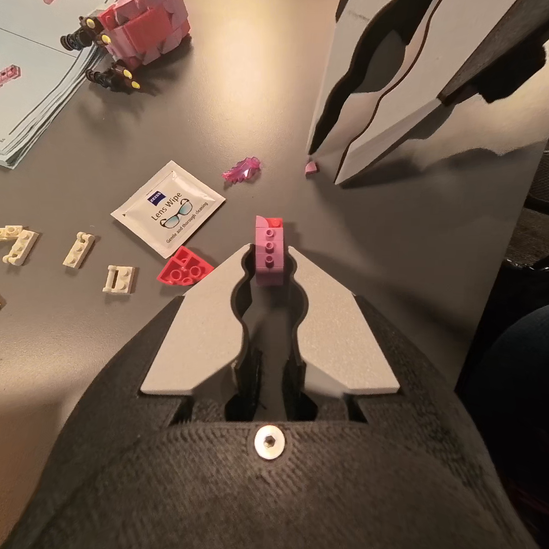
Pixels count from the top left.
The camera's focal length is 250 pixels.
Q: Estimate the camera's range to the open instruction booklet at (26,91).
1: 28.1 centimeters
2: 18.9 centimeters
A: 2
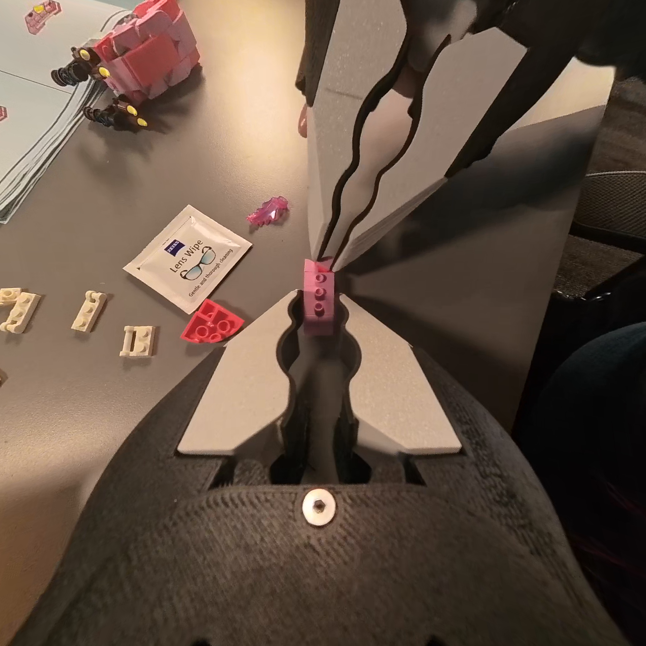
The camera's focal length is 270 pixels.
Q: Estimate the camera's range to the spot at pixel (26,389).
1: 13.8 centimeters
2: 7.0 centimeters
A: 1
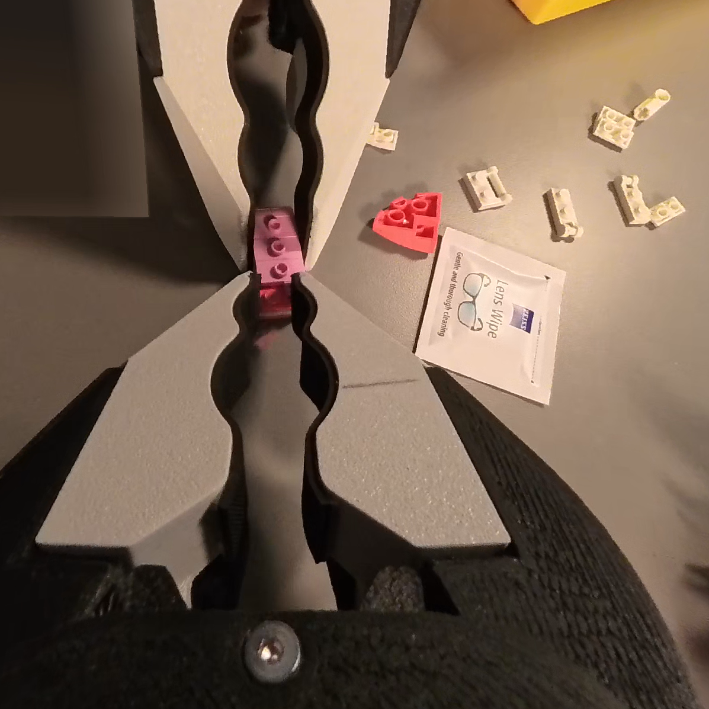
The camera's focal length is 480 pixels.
Q: Estimate the camera's range to the grey table at (16,368).
1: 21.8 centimeters
2: 13.2 centimeters
3: 8.0 centimeters
4: 4.8 centimeters
A: 2
